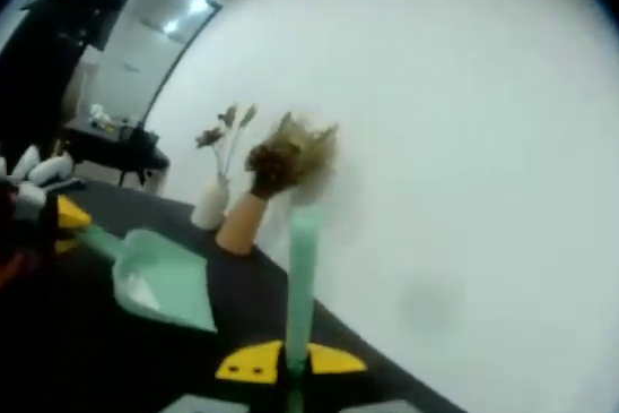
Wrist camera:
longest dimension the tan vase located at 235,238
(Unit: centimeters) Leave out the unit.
13.6
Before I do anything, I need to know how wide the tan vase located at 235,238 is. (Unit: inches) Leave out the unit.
3.0
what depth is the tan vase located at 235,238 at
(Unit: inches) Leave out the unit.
20.2
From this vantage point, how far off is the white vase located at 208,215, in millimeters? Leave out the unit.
560
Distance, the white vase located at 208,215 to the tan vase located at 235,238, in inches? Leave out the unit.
4.3
